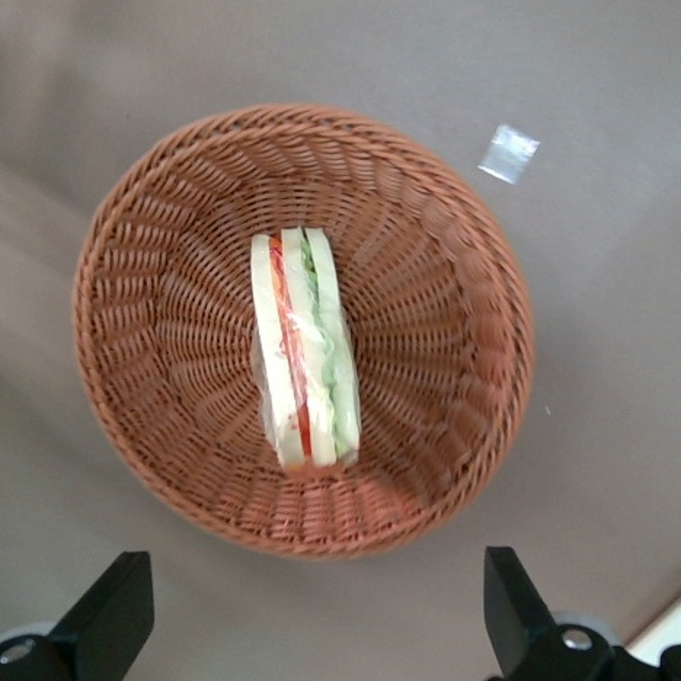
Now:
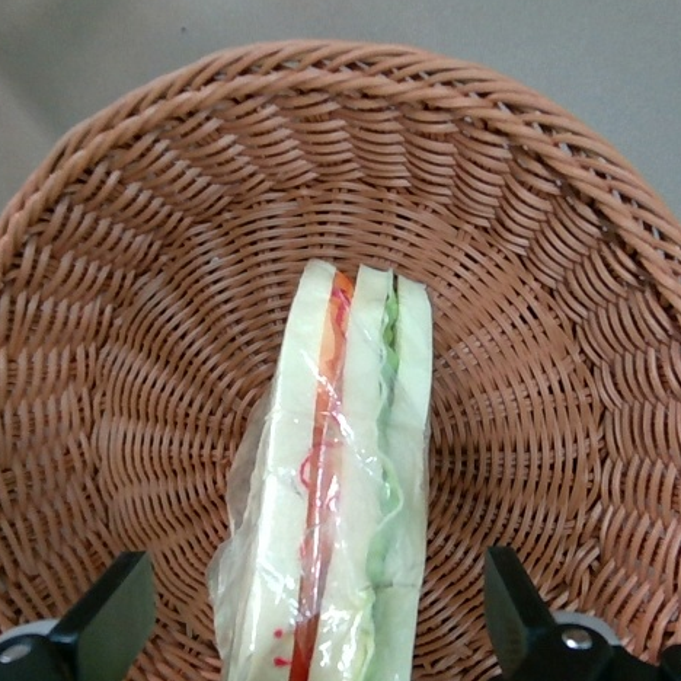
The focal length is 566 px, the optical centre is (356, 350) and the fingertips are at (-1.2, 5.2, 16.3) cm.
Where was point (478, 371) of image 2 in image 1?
[371, 266]
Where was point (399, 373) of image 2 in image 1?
[318, 283]
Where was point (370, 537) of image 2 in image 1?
[321, 366]
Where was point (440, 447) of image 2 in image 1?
[365, 316]
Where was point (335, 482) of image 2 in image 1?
[299, 347]
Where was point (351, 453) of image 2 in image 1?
[302, 332]
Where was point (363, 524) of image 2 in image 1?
[316, 362]
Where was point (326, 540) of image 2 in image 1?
[300, 373]
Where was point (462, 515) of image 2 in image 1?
[390, 350]
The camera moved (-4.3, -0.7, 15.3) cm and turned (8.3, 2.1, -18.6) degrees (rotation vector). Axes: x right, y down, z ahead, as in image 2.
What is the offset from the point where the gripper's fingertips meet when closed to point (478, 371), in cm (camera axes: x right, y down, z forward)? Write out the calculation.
Match in image 1: (371, 266)
Lens distortion: small
With the camera's turn undone = (371, 266) rotated by (-8.3, -2.1, 18.6) degrees = (363, 353)
Shift in x = 363 - 478 = -115 px
Pixels from centre = 363 - 356 = 7 px
Depth = (focal length * move right - pixels from centre * move ahead) / shift = (566 * (-4.3) - 7 * 15.3) / (-115) = (-2433.8 - 107.1) / (-115) = -2540.9 / (-115) = 22.1 cm
Right of the camera = (x - centre x) * depth / focal length = (478 - 356) * 22.1 / 566 = 4.8 cm
Down from the camera = (y - centre y) * depth / focal length = (371 - 350) * 22.1 / 566 = 0.8 cm
From the fingertips = (right, down, depth) - fingertips = (4.8, 0.8, 22.1) - (-1.2, 5.2, 16.3) = (6.0, -4.4, 5.8) cm
Would closing now pinch that exact spot? no
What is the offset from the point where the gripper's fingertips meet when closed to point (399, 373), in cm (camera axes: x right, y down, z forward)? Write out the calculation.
Match in image 1: (318, 283)
Lens distortion: small
With the camera's turn undone = (318, 283) rotated by (-8.3, -2.1, 18.6) degrees = (308, 352)
Shift in x = 308 - 399 = -91 px
Pixels from centre = 308 - 356 = -48 px
Depth = (focal length * move right - pixels from centre * move ahead) / shift = (566 * (-4.3) - (-48) * 15.3) / (-91) = (-2433.8 - (-734.4)) / (-91) = -1699.4 / (-91) = 18.7 cm
Right of the camera = (x - centre x) * depth / focal length = (399 - 356) * 18.7 / 566 = 1.4 cm
Down from the camera = (y - centre y) * depth / focal length = (373 - 350) * 18.7 / 566 = 0.8 cm
From the fingertips = (right, down, depth) - fingertips = (1.4, 0.8, 18.7) - (-1.2, 5.2, 16.3) = (2.6, -4.4, 2.4) cm
Would closing now pinch that exact spot? no
